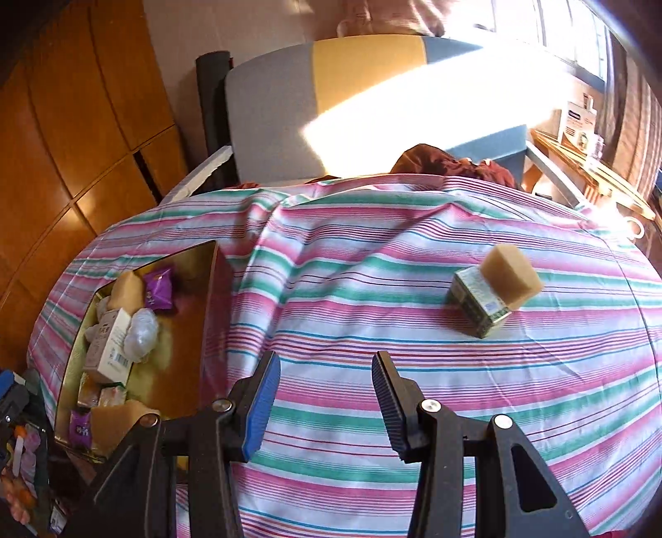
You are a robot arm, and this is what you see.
Query: please estimate depth for the striped cloth at <372, 298>
Reply in plain English.
Result: Close to 10.7 inches.
Query: From the camera's point of view, is the green box at <475, 303> or the spot at pixel <382, 300> farther away? Reply in plain English.
Result: The spot at pixel <382, 300> sits farther back.
Query: how far past the spot at pixel <348, 323> is the spot at pixel <467, 236>, depth-wise
Reply in plain English.
Result: Close to 2.4 inches.
Query: which is nearer, the tan sponge at <513, 275> or the spot at pixel <203, 135>
Reply in plain English.
Result: The tan sponge at <513, 275> is closer.
Query: What's the distance to the spot at pixel <340, 493> from the camera position? Reply in plain English.
Result: Looks like 6.0 inches.
Query: Need depth of the spot at pixel <455, 250> from the camera. Reply in plain English.
Result: Around 12.0 inches.
